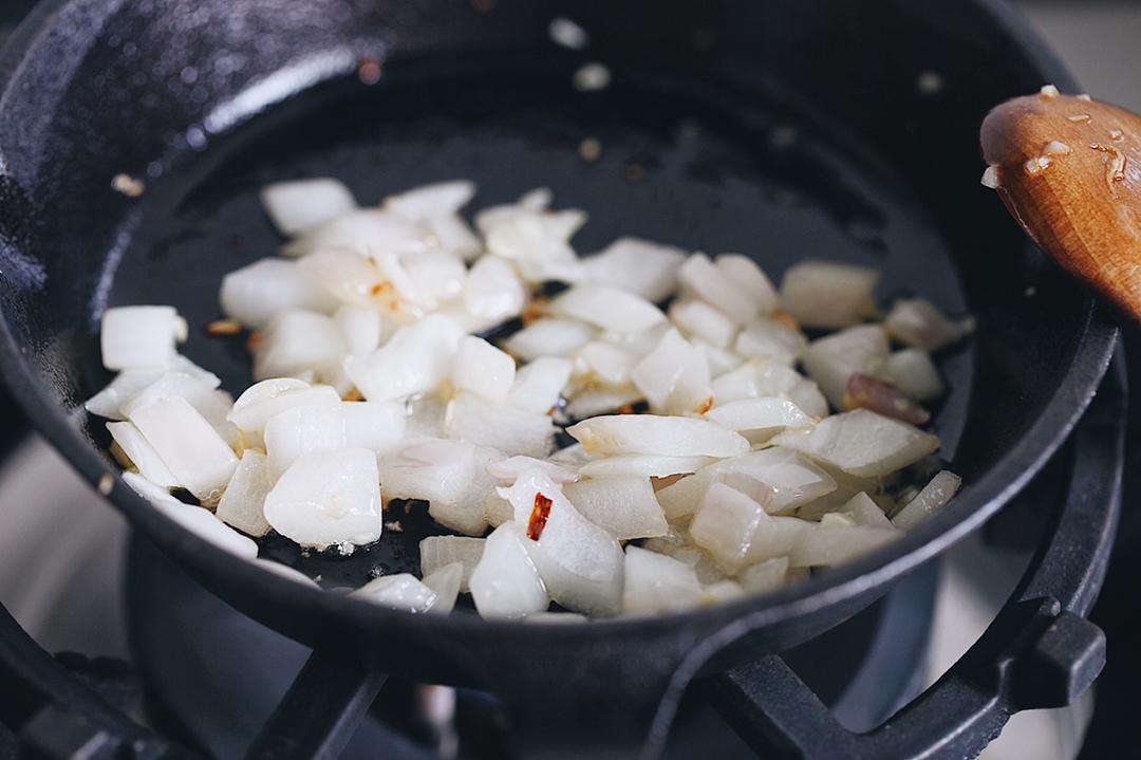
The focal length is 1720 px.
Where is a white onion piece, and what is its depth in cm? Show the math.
Pixel: (749, 477)
Edge pixels: (657, 493), (828, 475)
Span in pixels = √((828 - 657)² + (493 - 475)²) = 172 px
Physical span ≈ 3.0 cm
Distance = focal length · physical span / span in pixels = 1720 · 3.0 / 172 = 30.0 cm
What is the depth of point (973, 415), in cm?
33.0
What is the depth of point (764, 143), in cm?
38.6
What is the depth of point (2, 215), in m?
0.328
